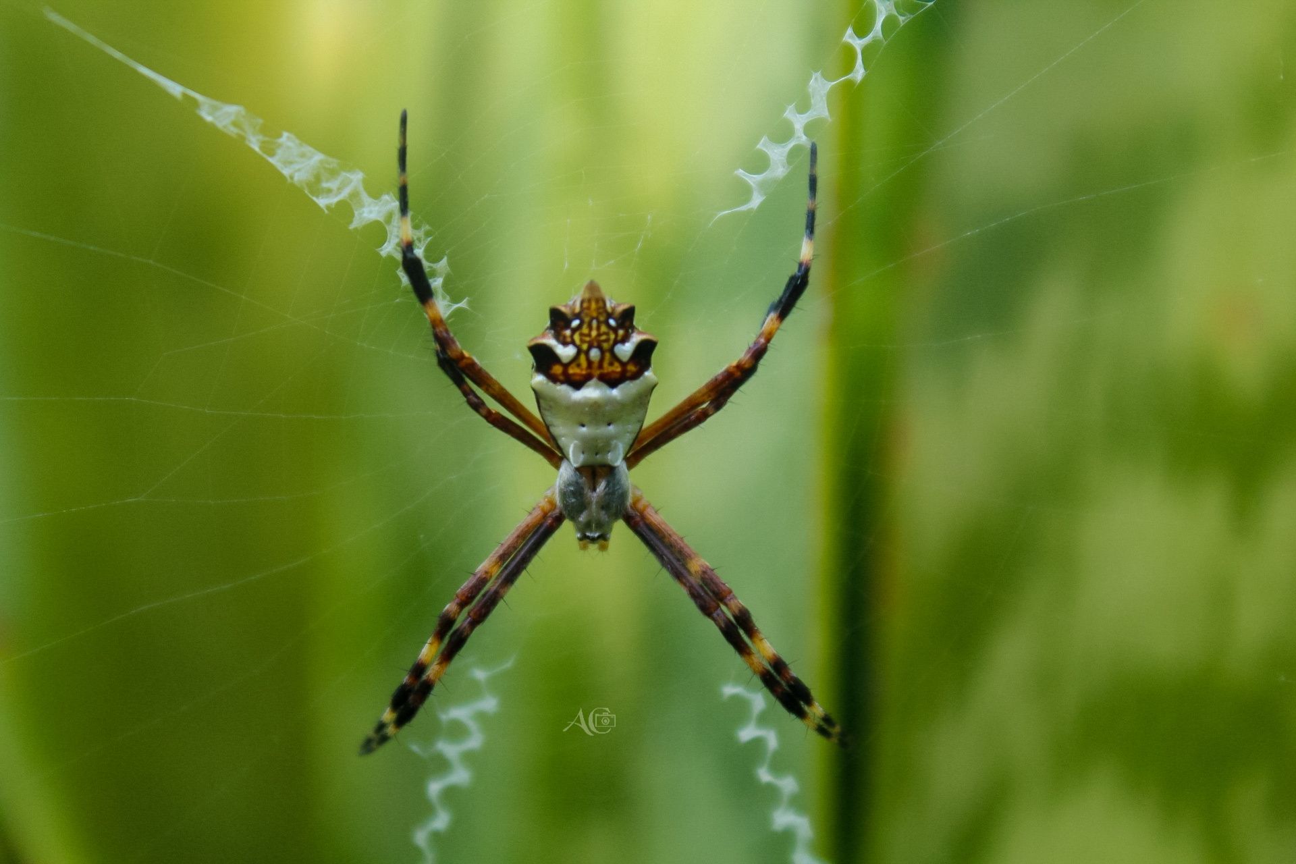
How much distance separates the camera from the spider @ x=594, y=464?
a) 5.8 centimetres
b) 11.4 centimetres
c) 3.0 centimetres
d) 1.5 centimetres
a)
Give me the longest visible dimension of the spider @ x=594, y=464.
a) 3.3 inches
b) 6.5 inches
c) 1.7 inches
c)
